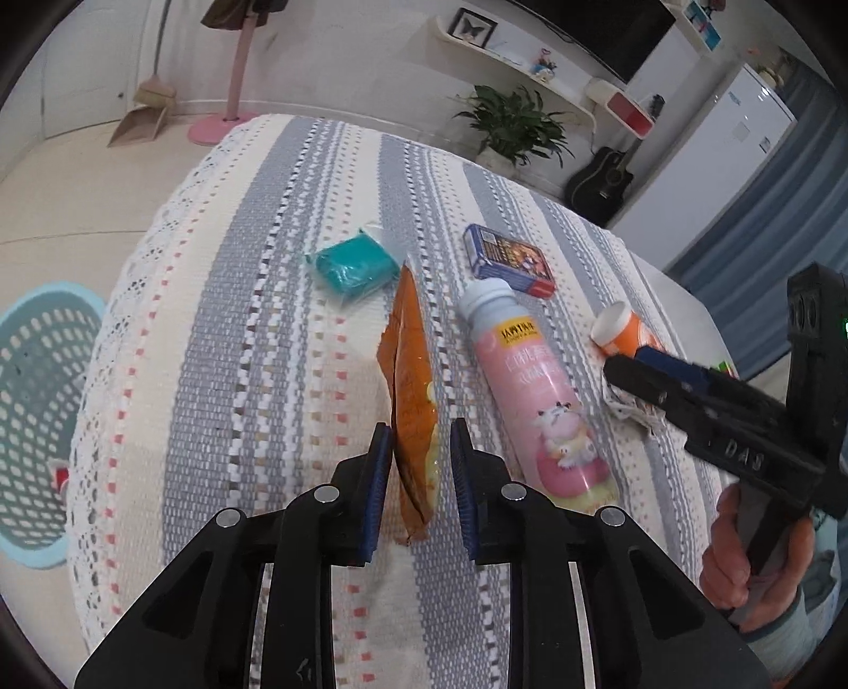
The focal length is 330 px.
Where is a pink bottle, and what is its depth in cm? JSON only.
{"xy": [535, 392], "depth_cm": 17.8}
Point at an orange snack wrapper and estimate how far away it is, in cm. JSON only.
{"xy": [411, 403], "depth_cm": 10.6}
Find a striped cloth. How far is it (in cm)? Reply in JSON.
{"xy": [222, 371], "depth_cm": 15.0}
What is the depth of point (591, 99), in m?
1.18
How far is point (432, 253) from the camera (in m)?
0.27
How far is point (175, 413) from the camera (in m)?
0.13
